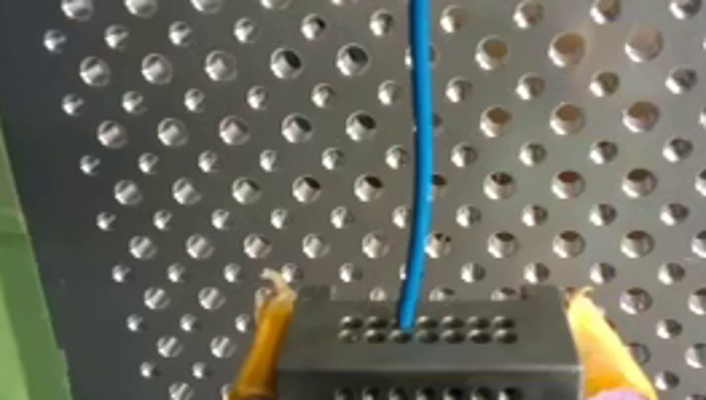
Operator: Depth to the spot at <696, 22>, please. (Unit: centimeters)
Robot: 20.7 cm.
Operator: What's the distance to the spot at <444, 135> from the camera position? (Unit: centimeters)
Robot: 23.6 cm.
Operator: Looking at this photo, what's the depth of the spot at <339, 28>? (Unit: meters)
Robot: 0.229 m.
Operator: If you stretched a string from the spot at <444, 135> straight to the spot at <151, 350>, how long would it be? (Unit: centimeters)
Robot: 13.6 cm.
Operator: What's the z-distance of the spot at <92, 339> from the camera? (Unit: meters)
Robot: 0.299 m.
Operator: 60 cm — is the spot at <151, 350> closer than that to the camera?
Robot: Yes.
